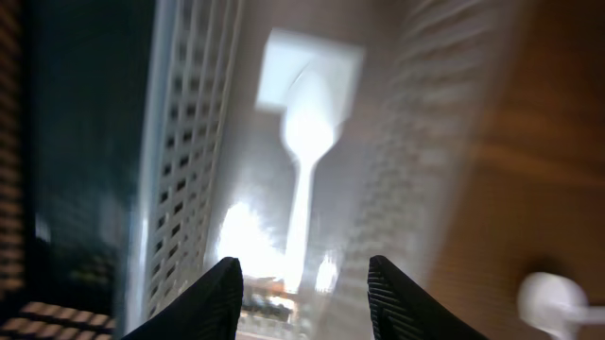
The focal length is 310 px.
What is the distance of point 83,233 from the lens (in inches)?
8.94

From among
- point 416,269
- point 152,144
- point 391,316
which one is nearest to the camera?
point 391,316

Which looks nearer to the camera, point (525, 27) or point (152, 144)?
point (152, 144)

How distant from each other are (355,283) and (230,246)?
0.102 meters

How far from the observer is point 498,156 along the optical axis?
0.211 meters

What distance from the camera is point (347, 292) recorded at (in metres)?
0.242

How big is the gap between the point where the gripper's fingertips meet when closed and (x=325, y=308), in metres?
0.170

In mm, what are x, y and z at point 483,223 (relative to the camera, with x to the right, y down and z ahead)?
(135, 40, 224)

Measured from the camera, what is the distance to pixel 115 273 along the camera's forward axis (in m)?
0.237

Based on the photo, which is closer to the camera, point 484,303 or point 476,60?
point 476,60

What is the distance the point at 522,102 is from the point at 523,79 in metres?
0.015

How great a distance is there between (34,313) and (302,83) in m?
0.251

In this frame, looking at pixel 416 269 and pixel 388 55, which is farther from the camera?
pixel 416 269

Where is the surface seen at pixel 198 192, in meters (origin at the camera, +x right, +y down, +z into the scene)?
(-0.064, 0.015, 0.194)

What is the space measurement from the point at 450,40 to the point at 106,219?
269 mm

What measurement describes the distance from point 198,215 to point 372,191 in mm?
122

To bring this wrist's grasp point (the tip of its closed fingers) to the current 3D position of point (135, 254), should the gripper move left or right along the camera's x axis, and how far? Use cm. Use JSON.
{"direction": "left", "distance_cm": 7.4}

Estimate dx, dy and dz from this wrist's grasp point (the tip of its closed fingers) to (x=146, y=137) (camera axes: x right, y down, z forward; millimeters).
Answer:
(-63, -48, 30)

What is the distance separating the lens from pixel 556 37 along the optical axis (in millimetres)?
191

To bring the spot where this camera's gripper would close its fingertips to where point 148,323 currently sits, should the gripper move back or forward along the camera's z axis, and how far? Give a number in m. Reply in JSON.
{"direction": "back", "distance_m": 0.037}

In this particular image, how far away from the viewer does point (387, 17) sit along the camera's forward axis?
188mm

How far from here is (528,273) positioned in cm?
23.3

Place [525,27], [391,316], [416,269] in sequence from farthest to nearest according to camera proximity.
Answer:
1. [416,269]
2. [525,27]
3. [391,316]

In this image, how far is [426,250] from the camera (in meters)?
0.231

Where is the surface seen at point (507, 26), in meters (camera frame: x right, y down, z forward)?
(0.130, -0.089, 0.191)

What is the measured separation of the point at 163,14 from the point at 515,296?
29.8cm

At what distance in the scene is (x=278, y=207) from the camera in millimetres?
221
